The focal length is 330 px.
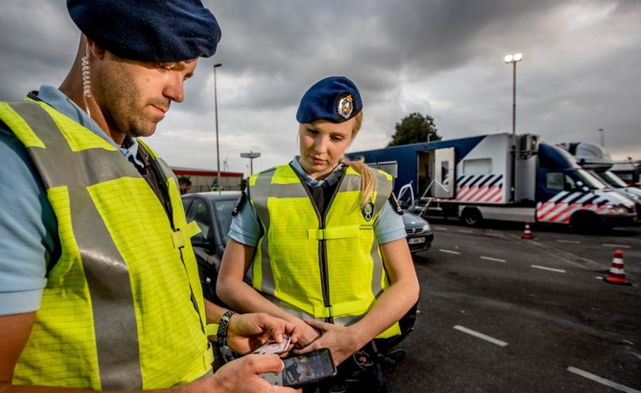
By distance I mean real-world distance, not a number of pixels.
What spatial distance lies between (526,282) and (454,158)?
772 centimetres

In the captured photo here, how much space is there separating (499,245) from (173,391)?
9695 mm

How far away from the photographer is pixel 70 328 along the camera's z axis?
2.26 feet

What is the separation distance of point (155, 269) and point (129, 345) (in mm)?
179

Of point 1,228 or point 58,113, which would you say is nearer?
point 1,228

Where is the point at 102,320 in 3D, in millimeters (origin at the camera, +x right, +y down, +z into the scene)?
(-485, 276, 728)

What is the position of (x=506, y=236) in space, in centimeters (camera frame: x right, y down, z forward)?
(590, 126, 1037)

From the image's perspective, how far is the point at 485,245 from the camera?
8913 mm

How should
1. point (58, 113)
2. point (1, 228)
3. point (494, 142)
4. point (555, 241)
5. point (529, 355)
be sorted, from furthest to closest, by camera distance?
point (494, 142) > point (555, 241) > point (529, 355) > point (58, 113) > point (1, 228)

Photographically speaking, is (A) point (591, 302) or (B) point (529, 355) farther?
(A) point (591, 302)

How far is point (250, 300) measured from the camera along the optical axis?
58.4 inches

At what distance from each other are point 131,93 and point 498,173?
12.5m

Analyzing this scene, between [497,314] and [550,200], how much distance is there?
8413 millimetres

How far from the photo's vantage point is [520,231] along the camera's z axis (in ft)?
37.5

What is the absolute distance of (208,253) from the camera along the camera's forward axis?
371 centimetres

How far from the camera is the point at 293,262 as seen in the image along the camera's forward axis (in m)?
1.49

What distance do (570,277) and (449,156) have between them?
7.51m

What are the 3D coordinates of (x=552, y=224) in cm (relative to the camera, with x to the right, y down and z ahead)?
(835, 102, 1180)

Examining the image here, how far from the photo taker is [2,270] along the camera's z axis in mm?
568

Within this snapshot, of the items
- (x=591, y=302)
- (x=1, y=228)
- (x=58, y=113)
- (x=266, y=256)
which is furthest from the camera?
(x=591, y=302)

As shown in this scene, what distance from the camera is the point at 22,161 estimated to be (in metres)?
0.63

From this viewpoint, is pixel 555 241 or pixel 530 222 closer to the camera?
pixel 555 241

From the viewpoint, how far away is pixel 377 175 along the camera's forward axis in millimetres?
1707
